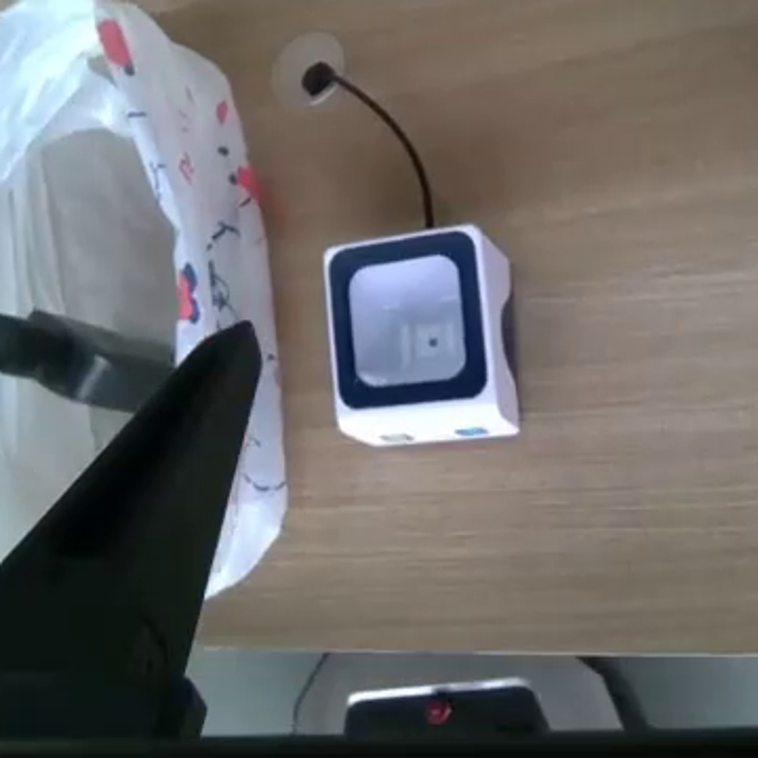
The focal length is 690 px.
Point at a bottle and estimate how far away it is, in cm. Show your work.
Location: (106, 369)
Edge pixels: (54, 390), (73, 321)
Apparent span = sqrt((73 - 54)^2 + (390 - 321)^2) = 72 px
Real span: about 4.1 cm
Depth = focal length * real span / apparent span = 690 * 4.1 / 72 = 39.3 cm
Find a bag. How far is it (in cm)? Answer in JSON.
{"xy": [91, 186], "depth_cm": 48.5}
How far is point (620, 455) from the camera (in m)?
0.388
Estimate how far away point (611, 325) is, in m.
0.403
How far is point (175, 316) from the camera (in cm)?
47.1
